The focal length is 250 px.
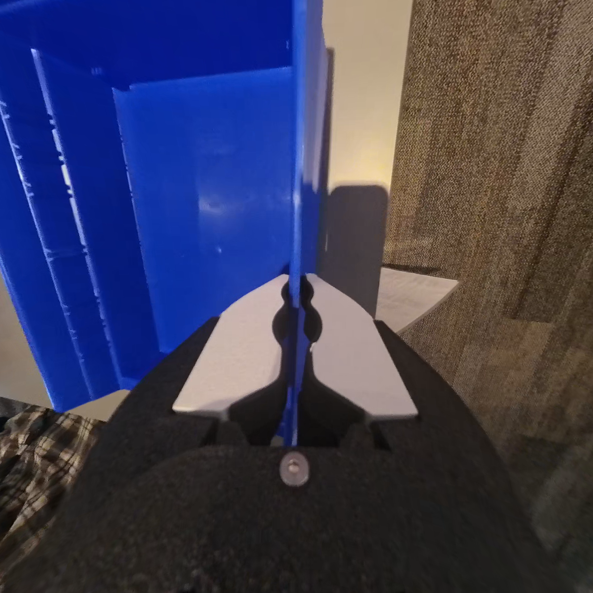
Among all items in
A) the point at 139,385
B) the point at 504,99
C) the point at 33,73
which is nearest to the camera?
the point at 139,385

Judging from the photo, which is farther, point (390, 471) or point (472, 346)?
point (472, 346)

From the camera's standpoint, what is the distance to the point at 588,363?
877mm

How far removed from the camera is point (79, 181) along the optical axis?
198 millimetres

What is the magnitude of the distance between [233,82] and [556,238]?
3.431 ft

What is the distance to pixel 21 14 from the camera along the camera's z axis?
139mm

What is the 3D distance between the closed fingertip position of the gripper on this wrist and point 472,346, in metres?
1.075

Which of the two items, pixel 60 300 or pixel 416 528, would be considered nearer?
pixel 416 528

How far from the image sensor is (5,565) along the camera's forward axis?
0.368m

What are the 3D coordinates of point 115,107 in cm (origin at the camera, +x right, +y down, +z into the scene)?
(-15.4, -16.0, 21.2)

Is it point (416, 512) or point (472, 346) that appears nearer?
point (416, 512)

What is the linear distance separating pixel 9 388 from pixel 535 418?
1.579 metres

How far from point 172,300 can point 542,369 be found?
126.2 cm

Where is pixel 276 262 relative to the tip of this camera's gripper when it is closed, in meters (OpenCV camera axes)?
(-0.018, -0.020, 0.074)

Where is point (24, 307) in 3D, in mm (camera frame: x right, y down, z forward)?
(-201, 8, 184)

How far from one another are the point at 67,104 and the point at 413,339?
108.9 centimetres

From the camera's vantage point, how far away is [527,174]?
29.25 inches

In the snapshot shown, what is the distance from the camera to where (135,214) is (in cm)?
24.2

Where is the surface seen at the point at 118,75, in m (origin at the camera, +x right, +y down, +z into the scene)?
(-0.138, -0.171, 0.193)

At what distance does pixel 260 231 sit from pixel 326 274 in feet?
0.224

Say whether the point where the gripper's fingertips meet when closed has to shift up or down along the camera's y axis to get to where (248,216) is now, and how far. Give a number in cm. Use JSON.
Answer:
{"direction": "up", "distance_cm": 5.9}

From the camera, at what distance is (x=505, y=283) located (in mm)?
855

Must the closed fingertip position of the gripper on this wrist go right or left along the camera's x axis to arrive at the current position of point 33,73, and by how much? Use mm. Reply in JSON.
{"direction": "left", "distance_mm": 174}

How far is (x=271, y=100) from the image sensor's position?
183 millimetres

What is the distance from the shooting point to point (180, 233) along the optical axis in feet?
0.773

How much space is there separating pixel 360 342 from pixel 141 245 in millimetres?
254

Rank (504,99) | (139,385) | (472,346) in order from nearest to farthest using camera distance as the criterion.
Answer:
1. (139,385)
2. (504,99)
3. (472,346)
